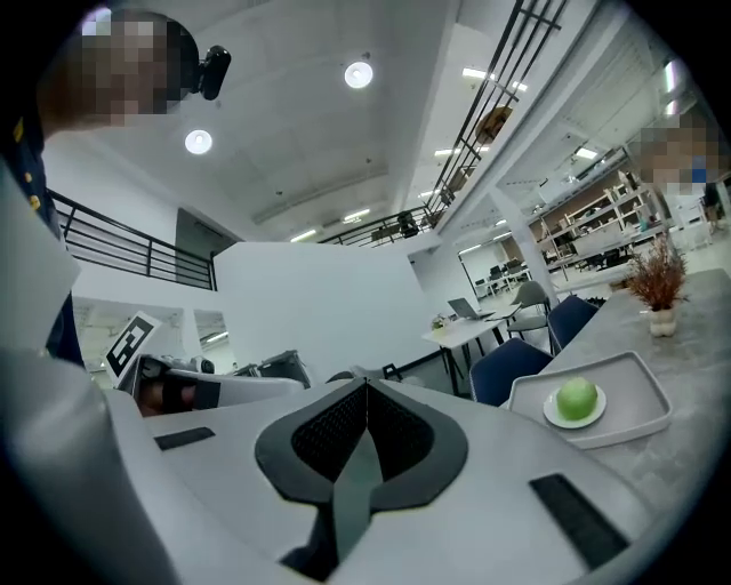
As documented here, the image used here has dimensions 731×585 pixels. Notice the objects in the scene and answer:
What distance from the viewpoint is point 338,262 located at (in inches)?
124.13

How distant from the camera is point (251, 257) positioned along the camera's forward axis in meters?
3.121

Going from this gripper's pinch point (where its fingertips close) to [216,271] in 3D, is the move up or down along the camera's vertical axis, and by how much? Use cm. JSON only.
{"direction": "up", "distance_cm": 67.2}

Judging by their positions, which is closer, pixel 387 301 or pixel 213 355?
pixel 387 301

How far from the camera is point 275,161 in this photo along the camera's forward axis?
3761 mm

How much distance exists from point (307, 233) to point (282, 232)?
1085 mm

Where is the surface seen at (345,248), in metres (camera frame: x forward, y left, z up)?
(3.189, 0.372, 0.964)

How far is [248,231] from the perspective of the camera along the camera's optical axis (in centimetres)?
505.4

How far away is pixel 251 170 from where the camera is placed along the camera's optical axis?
3702mm

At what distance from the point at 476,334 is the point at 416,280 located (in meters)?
2.194

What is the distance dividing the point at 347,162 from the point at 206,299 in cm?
545.5

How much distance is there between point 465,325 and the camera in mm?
1398

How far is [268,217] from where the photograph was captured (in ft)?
18.132

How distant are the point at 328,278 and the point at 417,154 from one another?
4256 mm

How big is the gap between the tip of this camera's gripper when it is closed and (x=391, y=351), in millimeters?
3098

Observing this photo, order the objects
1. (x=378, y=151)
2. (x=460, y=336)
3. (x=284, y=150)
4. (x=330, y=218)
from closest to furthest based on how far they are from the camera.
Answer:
(x=460, y=336), (x=284, y=150), (x=378, y=151), (x=330, y=218)

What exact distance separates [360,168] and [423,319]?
5311 millimetres

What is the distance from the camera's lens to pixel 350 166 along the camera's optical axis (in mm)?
4815

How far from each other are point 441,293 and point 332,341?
4.133m

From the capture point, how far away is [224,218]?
155.10 inches

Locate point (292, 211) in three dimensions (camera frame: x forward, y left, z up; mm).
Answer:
(5848, 2729, 3308)

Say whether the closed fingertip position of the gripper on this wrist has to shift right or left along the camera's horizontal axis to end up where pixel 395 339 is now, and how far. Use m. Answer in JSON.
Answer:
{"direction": "right", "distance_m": 0.564}

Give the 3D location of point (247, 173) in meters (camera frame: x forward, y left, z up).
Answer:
(3.698, 3.355, 3.599)

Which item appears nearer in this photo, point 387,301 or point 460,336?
point 460,336

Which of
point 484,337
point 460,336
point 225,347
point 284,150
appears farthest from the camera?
point 225,347

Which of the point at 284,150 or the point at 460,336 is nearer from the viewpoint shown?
the point at 460,336

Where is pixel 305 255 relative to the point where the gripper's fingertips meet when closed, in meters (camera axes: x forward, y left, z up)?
(3.040, 1.132, 0.892)
